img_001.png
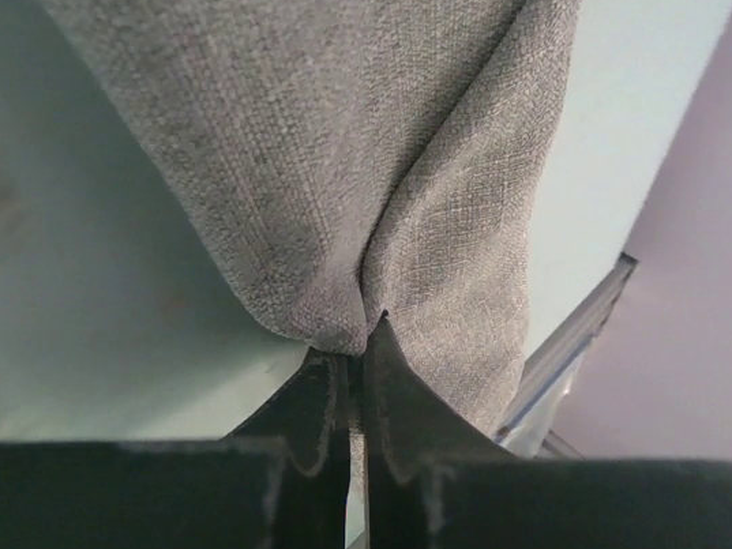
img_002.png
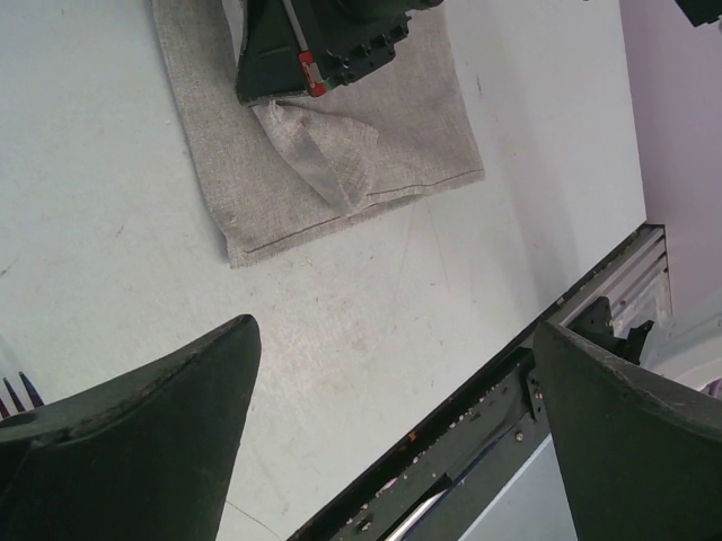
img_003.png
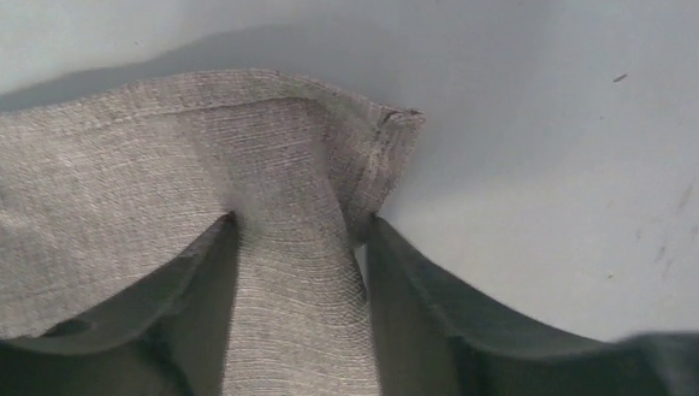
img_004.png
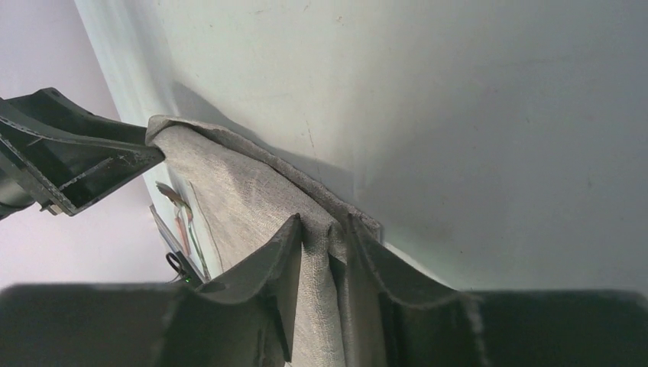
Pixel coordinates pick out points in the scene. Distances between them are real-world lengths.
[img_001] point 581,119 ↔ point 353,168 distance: 13.6 centimetres
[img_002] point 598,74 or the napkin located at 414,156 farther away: point 598,74
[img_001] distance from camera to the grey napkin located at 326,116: 9.0 centimetres
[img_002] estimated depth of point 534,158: 52.5 centimetres
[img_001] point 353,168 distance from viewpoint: 10.6 centimetres
